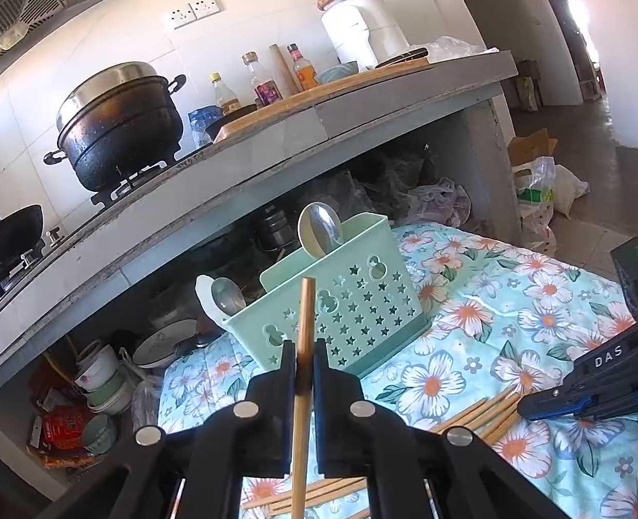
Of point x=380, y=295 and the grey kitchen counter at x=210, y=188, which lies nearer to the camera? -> point x=380, y=295
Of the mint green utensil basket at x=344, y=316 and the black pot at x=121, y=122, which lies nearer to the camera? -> mint green utensil basket
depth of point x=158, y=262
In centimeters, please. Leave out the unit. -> 43.5
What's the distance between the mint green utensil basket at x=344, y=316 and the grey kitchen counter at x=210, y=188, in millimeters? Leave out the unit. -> 247
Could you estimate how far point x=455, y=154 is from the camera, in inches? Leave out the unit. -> 27.6
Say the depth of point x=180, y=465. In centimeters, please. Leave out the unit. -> 6.1
